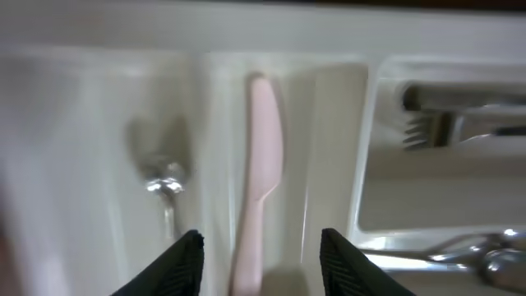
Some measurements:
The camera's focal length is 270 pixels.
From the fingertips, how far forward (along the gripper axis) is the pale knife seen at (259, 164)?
About 8.8 cm.
